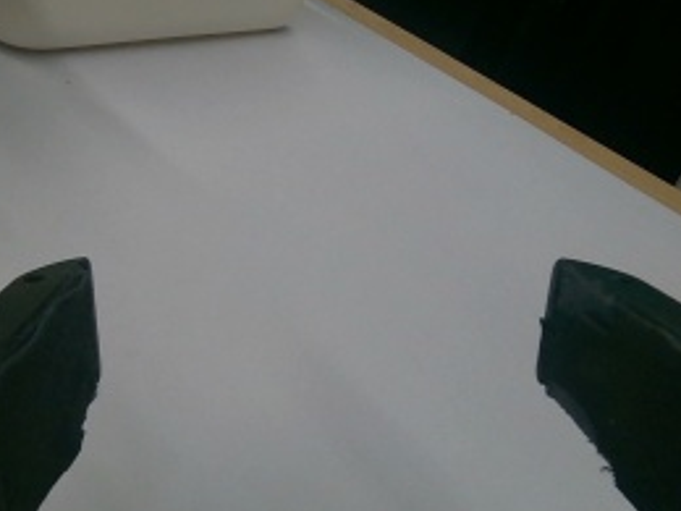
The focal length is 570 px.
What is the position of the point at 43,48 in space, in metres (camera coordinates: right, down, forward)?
(-0.172, -0.121, 0.311)

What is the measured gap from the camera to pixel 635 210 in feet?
1.27

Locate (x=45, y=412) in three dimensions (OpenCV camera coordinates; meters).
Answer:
(-0.039, 0.021, 0.072)

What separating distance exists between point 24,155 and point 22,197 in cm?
3.1

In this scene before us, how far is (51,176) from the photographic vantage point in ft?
0.78

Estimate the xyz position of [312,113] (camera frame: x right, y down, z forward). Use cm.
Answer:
(-1.8, -8.8, 35.6)

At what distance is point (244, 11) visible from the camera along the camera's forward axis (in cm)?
39.6

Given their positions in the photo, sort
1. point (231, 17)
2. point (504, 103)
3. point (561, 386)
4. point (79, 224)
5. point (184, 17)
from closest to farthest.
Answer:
point (561, 386)
point (79, 224)
point (184, 17)
point (231, 17)
point (504, 103)

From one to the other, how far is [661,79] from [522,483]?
1.57m

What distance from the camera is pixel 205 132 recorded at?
304 mm

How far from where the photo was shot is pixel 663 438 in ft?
0.26

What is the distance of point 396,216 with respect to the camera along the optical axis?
0.30 meters

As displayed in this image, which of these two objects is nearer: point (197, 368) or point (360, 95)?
point (197, 368)

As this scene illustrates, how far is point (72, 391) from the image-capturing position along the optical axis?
0.264ft

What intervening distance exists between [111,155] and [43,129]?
0.04 m

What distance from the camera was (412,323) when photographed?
0.24 metres

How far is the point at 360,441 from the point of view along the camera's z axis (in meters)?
0.19

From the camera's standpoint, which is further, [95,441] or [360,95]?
[360,95]

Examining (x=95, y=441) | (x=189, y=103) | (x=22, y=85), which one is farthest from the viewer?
(x=189, y=103)

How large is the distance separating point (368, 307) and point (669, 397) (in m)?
0.17

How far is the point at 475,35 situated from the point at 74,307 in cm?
162.8

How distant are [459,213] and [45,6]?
0.25 meters

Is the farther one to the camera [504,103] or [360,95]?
[504,103]
